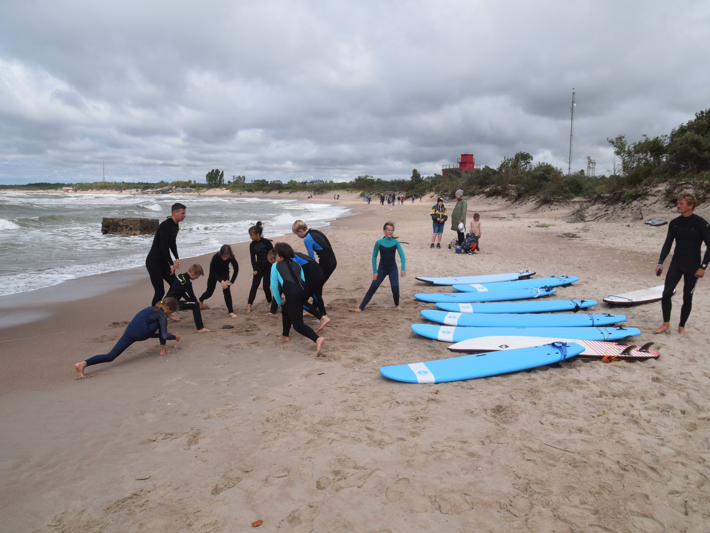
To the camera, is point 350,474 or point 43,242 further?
point 43,242

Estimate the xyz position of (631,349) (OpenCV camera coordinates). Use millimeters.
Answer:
(3041, 915, 4517)

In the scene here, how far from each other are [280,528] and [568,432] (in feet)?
7.25

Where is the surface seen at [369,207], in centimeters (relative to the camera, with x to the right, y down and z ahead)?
(158, -625, 4469)

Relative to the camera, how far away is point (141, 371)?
4.75 m

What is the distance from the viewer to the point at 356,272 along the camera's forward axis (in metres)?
10.1

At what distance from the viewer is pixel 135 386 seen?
4.34 m

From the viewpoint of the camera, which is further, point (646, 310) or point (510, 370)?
point (646, 310)

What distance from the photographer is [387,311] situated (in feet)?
22.3

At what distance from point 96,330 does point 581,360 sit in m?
6.60

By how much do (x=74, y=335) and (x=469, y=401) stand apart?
18.3 feet

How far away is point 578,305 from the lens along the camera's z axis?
639 cm

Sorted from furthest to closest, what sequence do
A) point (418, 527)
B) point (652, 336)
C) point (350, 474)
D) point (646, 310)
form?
point (646, 310) → point (652, 336) → point (350, 474) → point (418, 527)

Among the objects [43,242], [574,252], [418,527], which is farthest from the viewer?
[43,242]

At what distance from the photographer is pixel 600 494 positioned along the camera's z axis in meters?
2.52

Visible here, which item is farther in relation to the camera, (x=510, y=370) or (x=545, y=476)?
(x=510, y=370)

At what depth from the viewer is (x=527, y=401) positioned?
371 centimetres

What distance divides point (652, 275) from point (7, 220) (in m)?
27.8

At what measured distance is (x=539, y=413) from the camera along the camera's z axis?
3.49 metres

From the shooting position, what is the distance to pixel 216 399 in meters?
4.00

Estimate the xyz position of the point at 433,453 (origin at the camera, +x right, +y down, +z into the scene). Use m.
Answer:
(0.57, 1.34, 3.00)

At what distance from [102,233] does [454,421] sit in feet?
65.7

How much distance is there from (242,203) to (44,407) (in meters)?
60.3
